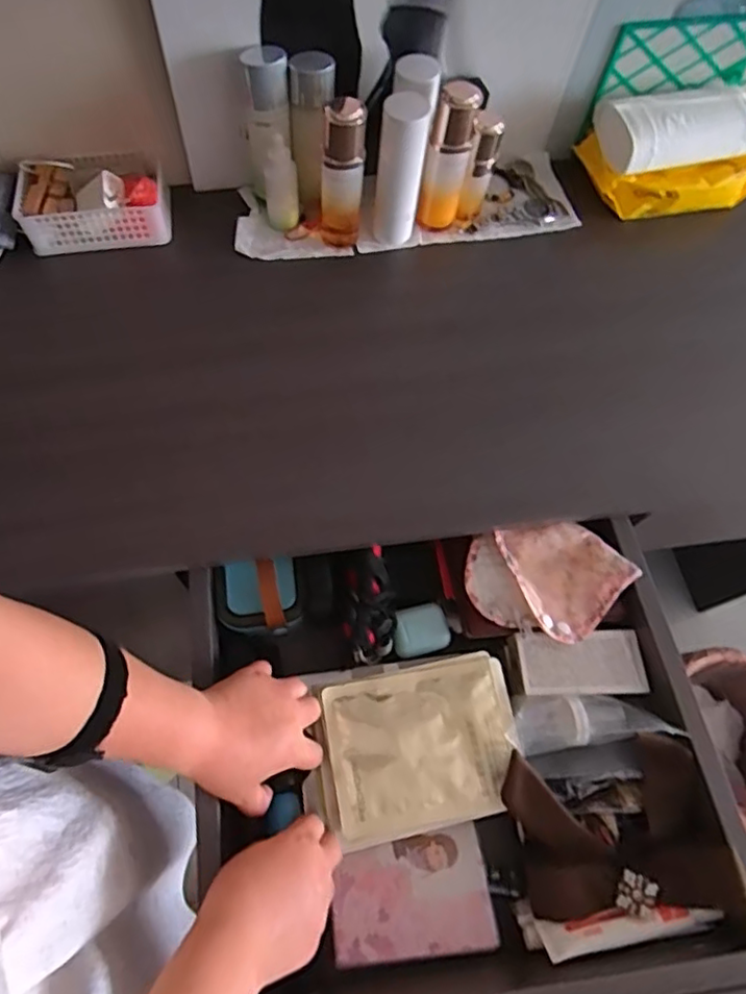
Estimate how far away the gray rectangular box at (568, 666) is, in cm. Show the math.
Edges: (506, 662), (644, 663)
Actual span ≈ 12.7 cm
Apparent span = √((644 − 506)² + (663 − 662)²) = 138 px
Focal length ≈ 620 px
Depth = focal length × actual span ÷ apparent span = 620 × 12.7 ÷ 138 = 57.1 cm
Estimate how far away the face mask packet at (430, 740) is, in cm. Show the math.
Edges: (320, 776), (517, 731)
Actual span ≈ 17.3 cm
Apparent span = √((517 − 320)² + (776 − 731)²) = 202 px
Depth = focal length × actual span ÷ apparent span = 620 × 17.3 ÷ 202 = 53.1 cm
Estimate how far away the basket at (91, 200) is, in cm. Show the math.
Edges: (11, 211), (170, 200)
Actual span ≈ 18.2 cm
Apparent span = √((170 − 11)² + (211 − 200)²) = 159 px
Depth = focal length × actual span ÷ apparent span = 620 × 18.2 ÷ 159 = 71.0 cm
